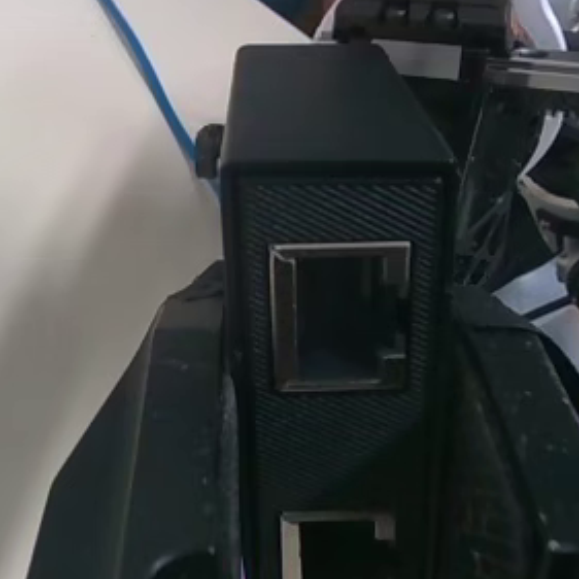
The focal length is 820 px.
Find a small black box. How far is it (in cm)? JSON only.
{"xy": [334, 167], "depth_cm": 7.3}
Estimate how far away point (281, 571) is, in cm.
8.2
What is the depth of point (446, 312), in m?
0.07
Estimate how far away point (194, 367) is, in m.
0.07
